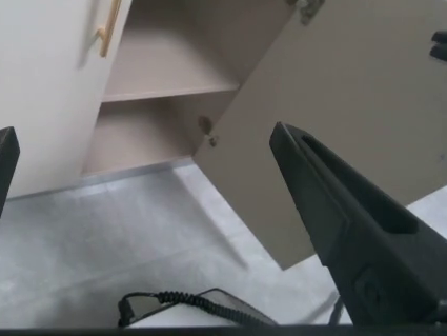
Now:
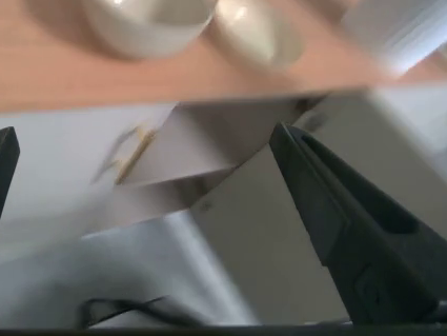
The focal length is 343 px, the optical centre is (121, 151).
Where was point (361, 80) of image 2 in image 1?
out of view
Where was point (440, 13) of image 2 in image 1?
out of view
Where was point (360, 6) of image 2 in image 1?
out of view
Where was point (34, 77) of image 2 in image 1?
out of view
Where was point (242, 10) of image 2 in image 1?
out of view
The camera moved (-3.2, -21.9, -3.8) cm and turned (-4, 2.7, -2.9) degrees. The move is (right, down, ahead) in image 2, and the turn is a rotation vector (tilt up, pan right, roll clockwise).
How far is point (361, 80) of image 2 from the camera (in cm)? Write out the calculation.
Match in image 1: out of view, so can't triangulate
Estimated depth ≈ 55.7 cm
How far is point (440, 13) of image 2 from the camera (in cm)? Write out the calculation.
Match in image 1: out of view, so can't triangulate
Estimated depth ≈ 52.4 cm
